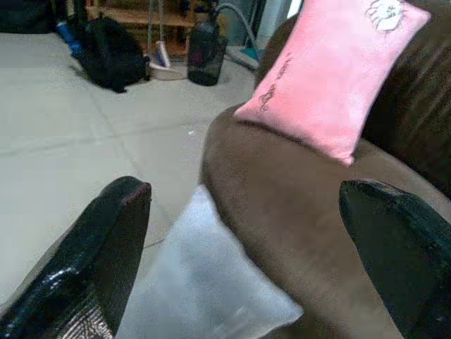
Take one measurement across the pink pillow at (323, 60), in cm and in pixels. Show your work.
Real size ≈ 22.2 cm
Edges: (288, 41), (378, 90)
Size in pixels = √((378 - 288)² + (90 - 41)²) = 102 px
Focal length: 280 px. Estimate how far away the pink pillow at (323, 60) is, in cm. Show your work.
Depth = focal length · real size / size in pixels = 280 · 22.2 / 102 = 60.9 cm
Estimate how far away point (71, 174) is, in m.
0.957
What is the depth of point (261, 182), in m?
0.512
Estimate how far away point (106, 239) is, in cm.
6.3
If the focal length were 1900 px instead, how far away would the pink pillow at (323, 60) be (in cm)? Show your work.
Depth = focal length · real size / size in pixels = 1900 · 22.2 / 102 = 413.5 cm
